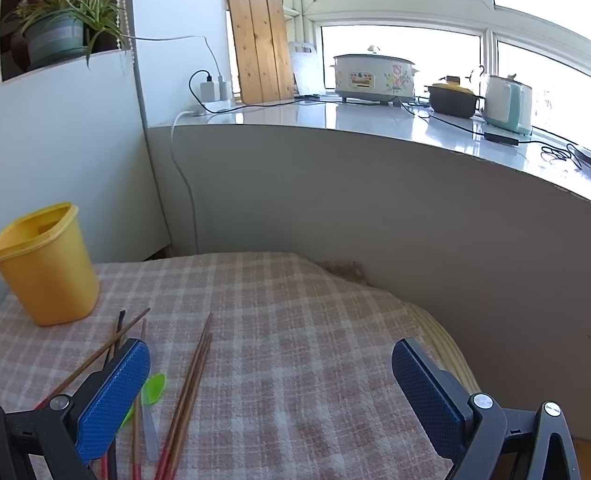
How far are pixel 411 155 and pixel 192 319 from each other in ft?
1.090

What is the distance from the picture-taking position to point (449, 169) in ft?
0.986

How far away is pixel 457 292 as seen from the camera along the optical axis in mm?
352

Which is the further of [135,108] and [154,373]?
[135,108]

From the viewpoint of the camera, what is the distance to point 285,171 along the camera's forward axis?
431 millimetres

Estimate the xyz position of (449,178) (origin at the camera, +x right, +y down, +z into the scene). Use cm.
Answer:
(18.3, -7.5, 30.4)

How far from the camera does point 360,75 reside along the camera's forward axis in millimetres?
713

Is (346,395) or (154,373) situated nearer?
(346,395)

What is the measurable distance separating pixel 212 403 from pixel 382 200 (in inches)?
12.29

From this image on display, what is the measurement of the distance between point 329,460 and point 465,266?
0.932ft

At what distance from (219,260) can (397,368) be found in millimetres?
369

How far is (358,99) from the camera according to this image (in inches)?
32.80

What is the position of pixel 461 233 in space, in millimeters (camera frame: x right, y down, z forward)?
(208, -11, 322)

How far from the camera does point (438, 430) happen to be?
2.55 inches

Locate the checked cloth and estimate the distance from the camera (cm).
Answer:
(301, 320), 32.2 cm

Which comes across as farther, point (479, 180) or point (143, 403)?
point (479, 180)

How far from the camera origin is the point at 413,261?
379 millimetres

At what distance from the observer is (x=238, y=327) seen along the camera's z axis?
0.320 metres
